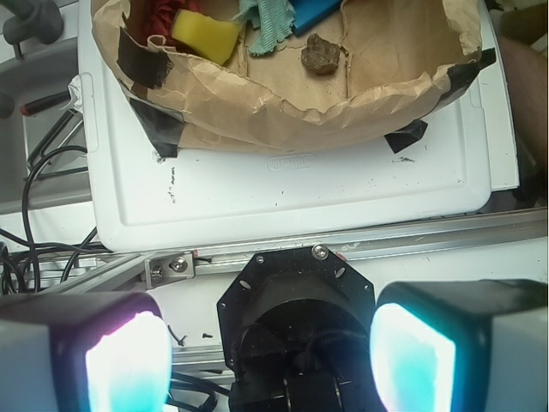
In this image, which is closer: the white tray located at (283, 193) or pixel (369, 121)?
1: the white tray located at (283, 193) 2: pixel (369, 121)
2
I'd like to know the distance between the white tray located at (283, 193) and pixel (220, 235).
1: 0.294 meters 2: 0.571 meters 3: 0.151 meters 4: 0.078 meters
4
What's the additional depth of pixel (20, 180) compared with pixel (523, 231)?
1: 0.138 meters 2: 0.083 meters
2
Give me the direct distance from pixel (369, 121) to the rock located at (322, 53).
1: 0.082 meters 2: 0.136 meters 3: 0.225 meters
2
What distance separates pixel (90, 88) from the camera?
1: 0.206 meters 2: 0.292 meters 3: 0.145 meters
2
How far is the rock located at (322, 53) from me, looking through this camera?
1: 1.671 meters 2: 0.485 meters 3: 0.900 meters 4: 0.261 meters
4
What is the direct line distance between pixel (90, 88) and pixel (139, 33)?
1: 0.083 meters 2: 0.041 meters 3: 0.020 meters
1
What is the depth value of pixel (215, 268)?
1: 0.425 meters 2: 0.608 meters 3: 0.297 meters 4: 0.208 meters
3
